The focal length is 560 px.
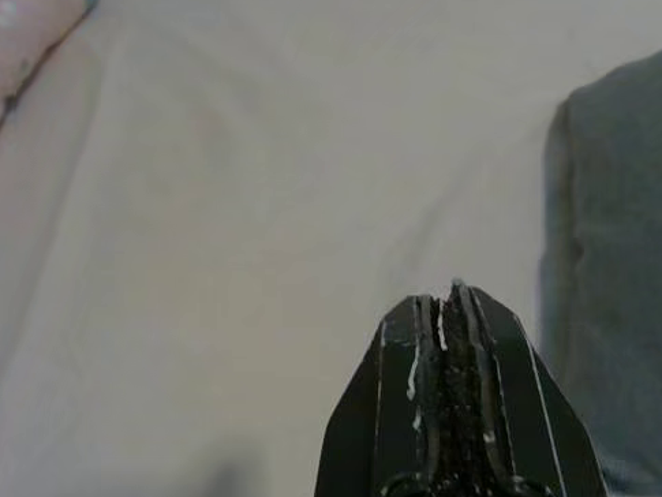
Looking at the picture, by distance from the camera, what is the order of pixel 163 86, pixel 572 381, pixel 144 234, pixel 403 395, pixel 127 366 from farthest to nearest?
pixel 163 86 > pixel 144 234 > pixel 127 366 > pixel 572 381 > pixel 403 395

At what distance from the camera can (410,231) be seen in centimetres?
46.3

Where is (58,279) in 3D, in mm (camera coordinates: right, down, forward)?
(-211, 24, 449)

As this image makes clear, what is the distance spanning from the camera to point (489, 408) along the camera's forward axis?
0.242ft

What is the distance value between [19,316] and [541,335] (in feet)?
1.254

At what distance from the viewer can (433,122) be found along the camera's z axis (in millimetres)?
545

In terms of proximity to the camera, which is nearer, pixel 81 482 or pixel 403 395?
pixel 403 395

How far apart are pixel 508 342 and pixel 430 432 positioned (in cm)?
1.9

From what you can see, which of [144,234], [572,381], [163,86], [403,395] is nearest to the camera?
[403,395]

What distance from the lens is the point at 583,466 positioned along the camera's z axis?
0.066 meters

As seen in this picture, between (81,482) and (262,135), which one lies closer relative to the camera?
(81,482)

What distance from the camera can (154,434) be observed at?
0.373 m

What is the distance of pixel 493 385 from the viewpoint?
0.253ft

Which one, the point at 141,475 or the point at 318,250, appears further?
the point at 318,250

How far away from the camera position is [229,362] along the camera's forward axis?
0.400m

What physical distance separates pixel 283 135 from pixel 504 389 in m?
0.486

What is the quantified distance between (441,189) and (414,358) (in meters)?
0.421

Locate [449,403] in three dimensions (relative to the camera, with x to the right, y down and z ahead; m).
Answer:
(0.017, 0.022, 0.080)

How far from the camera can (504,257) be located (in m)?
0.443

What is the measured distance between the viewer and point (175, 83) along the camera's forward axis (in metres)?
0.596

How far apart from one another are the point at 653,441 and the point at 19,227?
48.9 centimetres

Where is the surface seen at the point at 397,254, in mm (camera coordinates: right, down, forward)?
(54, 5, 449)

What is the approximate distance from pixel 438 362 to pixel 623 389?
0.275 meters
